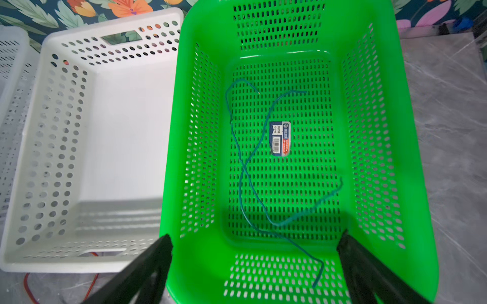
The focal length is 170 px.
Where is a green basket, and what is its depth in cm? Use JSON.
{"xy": [323, 48], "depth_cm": 28.5}
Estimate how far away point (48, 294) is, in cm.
29.3
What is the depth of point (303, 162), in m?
0.270
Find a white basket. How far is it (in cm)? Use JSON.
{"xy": [87, 202], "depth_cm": 31.2}
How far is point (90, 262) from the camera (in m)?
0.211
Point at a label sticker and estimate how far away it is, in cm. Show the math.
Position in the image: (279, 128)
Endpoints: (269, 138), (290, 138)
Size in the image = 290 - 269 = 21 px
Actual size ≈ 3.4 cm
Distance from the camera = focal length × actual size / size in the image = 170 × 3.4 / 21 = 27.5 cm
